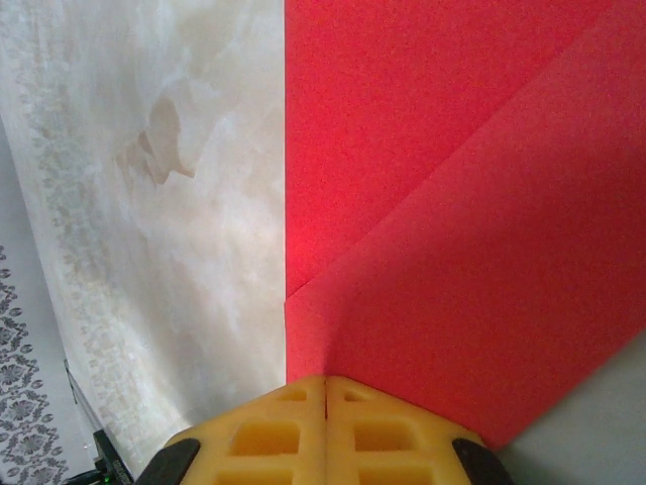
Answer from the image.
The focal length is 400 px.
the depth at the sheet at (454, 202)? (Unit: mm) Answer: 61 mm.
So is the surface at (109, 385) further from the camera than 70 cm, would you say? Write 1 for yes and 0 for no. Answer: 0
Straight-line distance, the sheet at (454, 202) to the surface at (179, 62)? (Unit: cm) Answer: 9.4 cm.
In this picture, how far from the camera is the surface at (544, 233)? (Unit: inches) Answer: 2.1 in.
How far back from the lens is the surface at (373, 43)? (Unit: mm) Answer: 64 mm.
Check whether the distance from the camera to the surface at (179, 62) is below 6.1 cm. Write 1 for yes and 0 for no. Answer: 0
